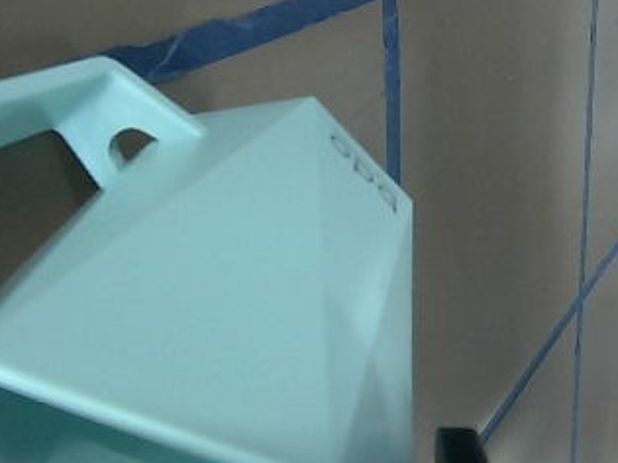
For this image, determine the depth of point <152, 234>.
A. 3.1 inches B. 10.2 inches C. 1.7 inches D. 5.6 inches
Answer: D. 5.6 inches
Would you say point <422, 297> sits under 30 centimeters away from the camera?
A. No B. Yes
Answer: A. No
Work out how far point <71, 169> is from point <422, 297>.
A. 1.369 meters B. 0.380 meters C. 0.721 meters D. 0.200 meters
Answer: D. 0.200 meters
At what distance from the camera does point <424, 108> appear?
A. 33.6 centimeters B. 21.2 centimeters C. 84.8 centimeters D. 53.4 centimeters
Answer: A. 33.6 centimeters
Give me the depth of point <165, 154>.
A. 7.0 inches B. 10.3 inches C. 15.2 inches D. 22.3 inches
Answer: A. 7.0 inches
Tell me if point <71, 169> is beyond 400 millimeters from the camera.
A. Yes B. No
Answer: B. No
